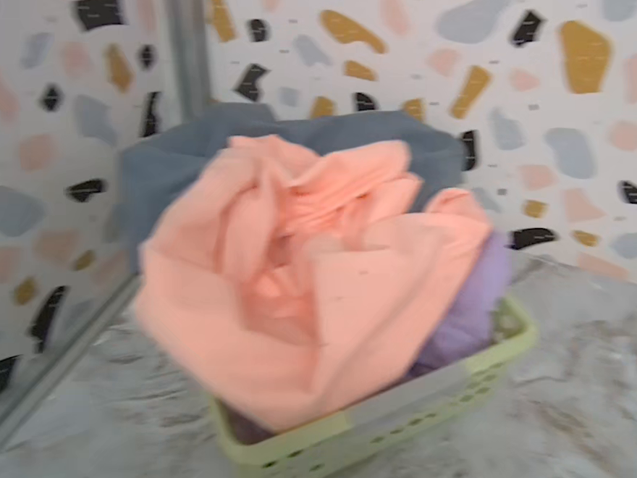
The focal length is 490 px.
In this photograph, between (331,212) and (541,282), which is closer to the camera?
(331,212)

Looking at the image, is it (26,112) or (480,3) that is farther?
(480,3)

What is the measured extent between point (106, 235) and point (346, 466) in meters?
0.305

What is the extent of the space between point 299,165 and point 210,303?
14.8 cm

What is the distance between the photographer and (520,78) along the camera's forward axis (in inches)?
16.93

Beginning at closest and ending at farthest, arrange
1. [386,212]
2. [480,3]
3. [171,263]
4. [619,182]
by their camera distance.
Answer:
[171,263], [386,212], [480,3], [619,182]

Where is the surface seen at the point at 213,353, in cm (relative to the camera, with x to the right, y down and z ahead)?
(-5.0, 5.3, 24.4)

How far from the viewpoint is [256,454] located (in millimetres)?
237

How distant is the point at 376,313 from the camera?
261 mm

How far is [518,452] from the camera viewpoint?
32.5cm

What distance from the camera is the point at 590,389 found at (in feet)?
1.198

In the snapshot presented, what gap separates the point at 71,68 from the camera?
1.300 ft

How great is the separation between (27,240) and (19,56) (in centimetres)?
12.5

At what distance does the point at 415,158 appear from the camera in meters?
0.409

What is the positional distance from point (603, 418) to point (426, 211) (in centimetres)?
20.0

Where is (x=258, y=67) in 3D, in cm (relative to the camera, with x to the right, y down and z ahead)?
(-5.8, -16.1, 51.0)

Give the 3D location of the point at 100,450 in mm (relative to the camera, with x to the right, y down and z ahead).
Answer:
(-137, 127, 319)

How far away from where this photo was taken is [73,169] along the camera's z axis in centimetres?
42.0

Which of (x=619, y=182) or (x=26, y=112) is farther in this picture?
(x=619, y=182)

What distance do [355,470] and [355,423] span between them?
0.277 ft

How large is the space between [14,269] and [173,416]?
165 millimetres

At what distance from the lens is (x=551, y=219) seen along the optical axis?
0.490m

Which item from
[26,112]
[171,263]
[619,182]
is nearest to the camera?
[171,263]
